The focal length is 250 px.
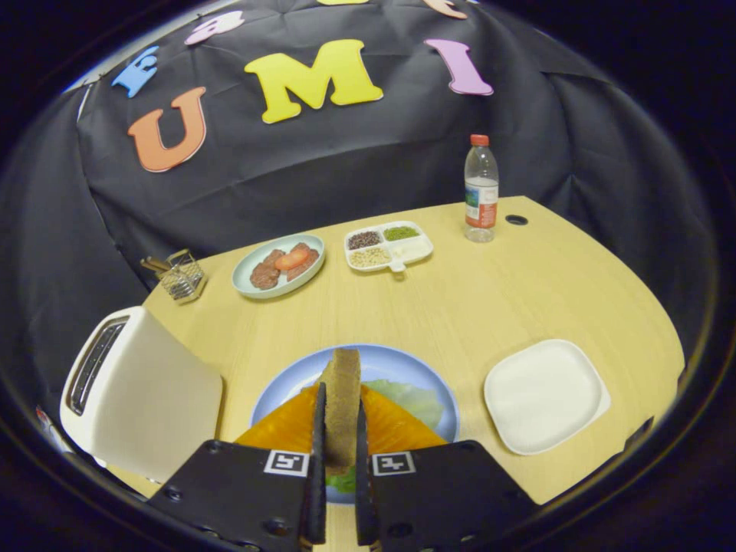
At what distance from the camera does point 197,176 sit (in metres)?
0.561

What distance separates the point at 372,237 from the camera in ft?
1.670

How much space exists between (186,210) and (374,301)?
2.292ft

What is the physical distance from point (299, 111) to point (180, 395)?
768 mm

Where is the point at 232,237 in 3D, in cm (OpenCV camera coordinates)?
(-43.4, -14.7, 70.5)

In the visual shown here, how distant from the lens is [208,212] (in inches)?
25.06

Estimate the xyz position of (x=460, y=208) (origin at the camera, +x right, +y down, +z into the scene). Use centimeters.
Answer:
(24.9, -20.5, 60.6)

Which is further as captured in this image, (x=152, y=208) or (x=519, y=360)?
(x=152, y=208)

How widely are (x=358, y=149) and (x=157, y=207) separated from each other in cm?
69.4

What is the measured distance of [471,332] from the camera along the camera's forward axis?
0.289m

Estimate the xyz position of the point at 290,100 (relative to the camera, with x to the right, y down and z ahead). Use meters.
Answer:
(-0.204, -0.577, 0.499)

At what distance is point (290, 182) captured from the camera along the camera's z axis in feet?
2.126

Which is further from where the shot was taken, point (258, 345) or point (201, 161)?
point (201, 161)

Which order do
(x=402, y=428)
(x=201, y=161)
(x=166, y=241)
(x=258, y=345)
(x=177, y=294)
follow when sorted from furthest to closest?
(x=166, y=241) → (x=201, y=161) → (x=177, y=294) → (x=258, y=345) → (x=402, y=428)

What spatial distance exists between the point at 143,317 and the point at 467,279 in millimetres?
434

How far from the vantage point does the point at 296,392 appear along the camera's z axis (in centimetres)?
23.2

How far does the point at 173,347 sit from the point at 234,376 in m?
0.112

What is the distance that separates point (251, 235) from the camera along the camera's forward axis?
71.7cm

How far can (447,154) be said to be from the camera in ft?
2.154

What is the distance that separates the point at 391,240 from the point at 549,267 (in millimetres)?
322

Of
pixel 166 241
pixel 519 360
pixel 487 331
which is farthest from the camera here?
pixel 166 241

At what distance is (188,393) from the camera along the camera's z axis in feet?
0.579

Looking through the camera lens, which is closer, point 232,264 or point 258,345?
point 258,345
